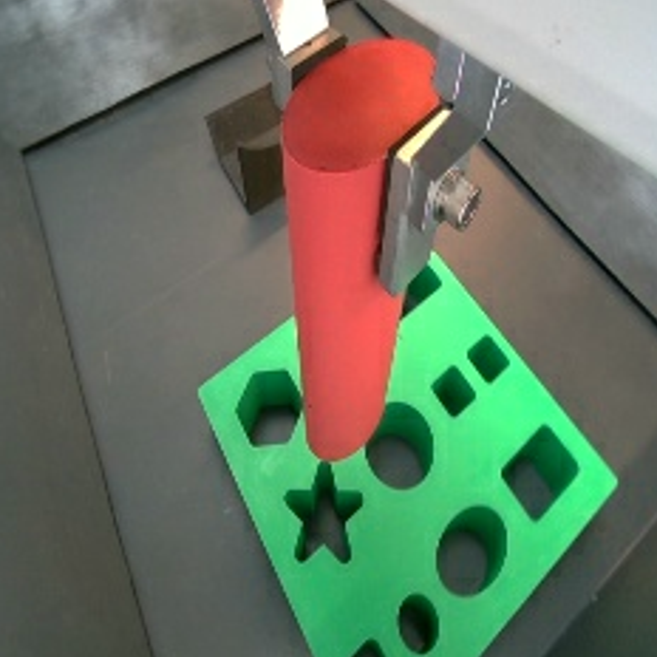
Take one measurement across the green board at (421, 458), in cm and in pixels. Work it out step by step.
Actual size ~ 22.6 cm
Edge pixels: (278, 570), (530, 374)
Apparent size = sqrt((530 - 278)**2 + (570 - 374)**2) = 319 px
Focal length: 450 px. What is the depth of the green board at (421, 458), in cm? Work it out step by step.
Depth = focal length * actual size / apparent size = 450 * 22.6 / 319 = 31.9 cm
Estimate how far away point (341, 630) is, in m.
0.283
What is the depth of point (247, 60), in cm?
62.9
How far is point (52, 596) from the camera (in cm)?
29.4
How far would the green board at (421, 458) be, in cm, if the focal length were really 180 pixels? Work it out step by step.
Depth = focal length * actual size / apparent size = 180 * 22.6 / 319 = 12.8 cm
